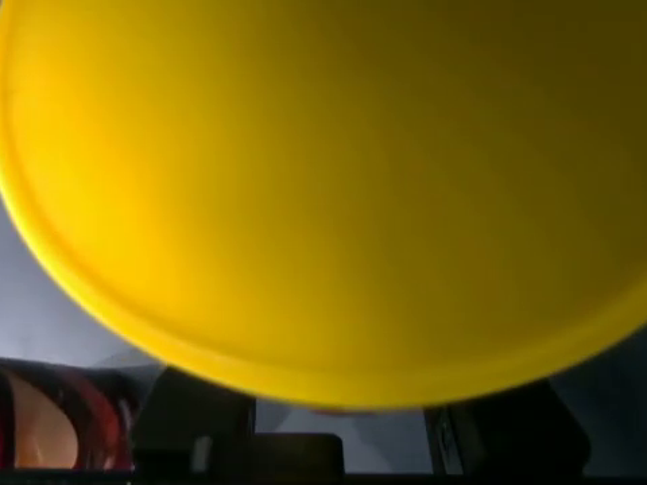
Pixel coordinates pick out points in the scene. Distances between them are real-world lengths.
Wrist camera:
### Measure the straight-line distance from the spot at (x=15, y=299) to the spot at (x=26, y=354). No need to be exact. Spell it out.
thirty-six millimetres

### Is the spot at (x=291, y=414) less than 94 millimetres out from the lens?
no

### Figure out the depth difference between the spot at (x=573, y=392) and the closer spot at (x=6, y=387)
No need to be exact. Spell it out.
ninety-three millimetres

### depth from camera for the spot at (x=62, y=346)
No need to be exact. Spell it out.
two hundred forty-three millimetres

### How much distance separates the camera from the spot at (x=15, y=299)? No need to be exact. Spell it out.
two hundred fifty-three millimetres

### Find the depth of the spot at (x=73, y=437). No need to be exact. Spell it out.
one hundred sixty-eight millimetres

